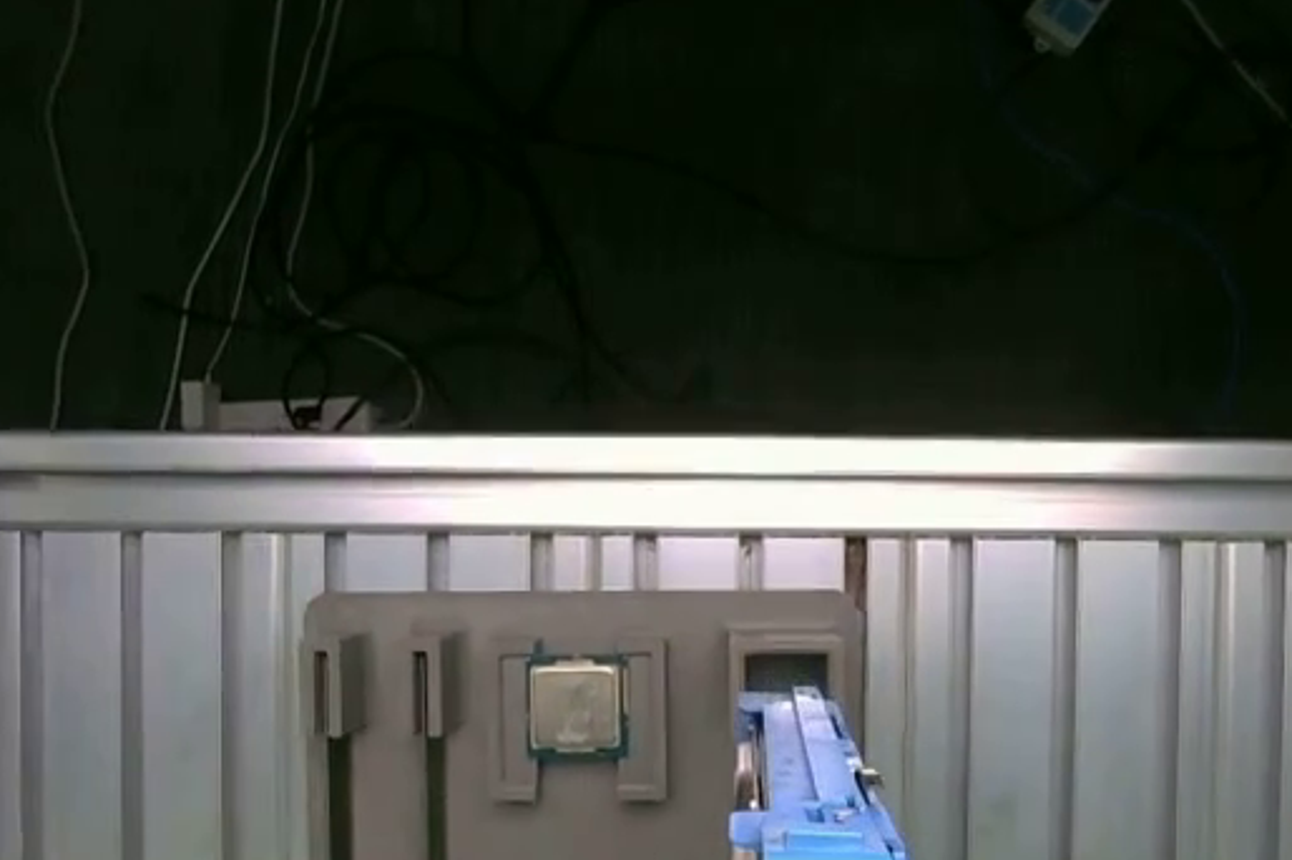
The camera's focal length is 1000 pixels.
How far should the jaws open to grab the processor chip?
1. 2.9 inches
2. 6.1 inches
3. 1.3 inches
3.
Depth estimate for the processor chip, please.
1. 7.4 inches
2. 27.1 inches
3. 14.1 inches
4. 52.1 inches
3.
